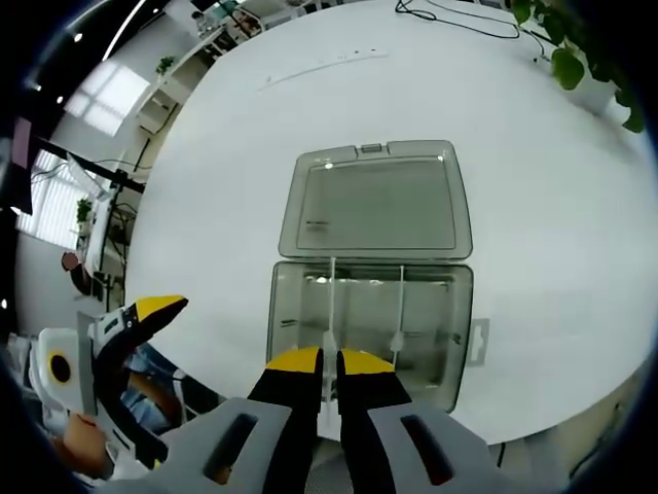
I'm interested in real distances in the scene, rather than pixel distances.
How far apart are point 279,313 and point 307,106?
0.963 feet

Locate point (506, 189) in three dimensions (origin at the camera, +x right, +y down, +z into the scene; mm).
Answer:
(181, -64, 162)

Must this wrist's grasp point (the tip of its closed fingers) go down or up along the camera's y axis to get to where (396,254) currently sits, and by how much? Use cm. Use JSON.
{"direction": "up", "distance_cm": 6.0}

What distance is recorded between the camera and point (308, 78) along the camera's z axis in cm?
30.0

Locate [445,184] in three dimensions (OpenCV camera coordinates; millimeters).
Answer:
(101, -59, 164)

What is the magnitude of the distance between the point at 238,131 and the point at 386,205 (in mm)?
322

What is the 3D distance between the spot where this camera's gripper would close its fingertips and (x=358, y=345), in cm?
7.0

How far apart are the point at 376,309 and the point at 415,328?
0.040 meters

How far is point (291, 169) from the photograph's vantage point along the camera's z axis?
260 millimetres

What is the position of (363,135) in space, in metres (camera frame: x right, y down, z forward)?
(0.041, -0.140, 0.233)

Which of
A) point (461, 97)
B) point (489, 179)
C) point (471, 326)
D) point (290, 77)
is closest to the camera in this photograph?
point (471, 326)

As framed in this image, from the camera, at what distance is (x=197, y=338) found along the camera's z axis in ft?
0.878

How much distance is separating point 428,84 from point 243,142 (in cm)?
30.6

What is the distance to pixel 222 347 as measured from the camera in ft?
0.809

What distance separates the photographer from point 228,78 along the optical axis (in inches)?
17.80

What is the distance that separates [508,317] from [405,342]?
0.337 feet

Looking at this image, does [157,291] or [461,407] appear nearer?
[461,407]

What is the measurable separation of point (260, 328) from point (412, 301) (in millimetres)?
166

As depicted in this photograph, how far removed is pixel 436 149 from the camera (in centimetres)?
16.9

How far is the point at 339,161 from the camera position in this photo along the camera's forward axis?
205 millimetres

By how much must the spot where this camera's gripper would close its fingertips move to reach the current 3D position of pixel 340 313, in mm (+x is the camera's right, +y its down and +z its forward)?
(7, -4, 74)

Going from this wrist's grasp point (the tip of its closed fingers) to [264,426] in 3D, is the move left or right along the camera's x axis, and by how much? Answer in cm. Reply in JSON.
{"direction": "left", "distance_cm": 2.2}

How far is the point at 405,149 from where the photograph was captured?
181 mm

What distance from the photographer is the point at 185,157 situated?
0.399 meters

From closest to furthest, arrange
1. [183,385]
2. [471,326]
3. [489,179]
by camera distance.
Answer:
[471,326] < [489,179] < [183,385]

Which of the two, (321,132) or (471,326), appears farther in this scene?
(321,132)
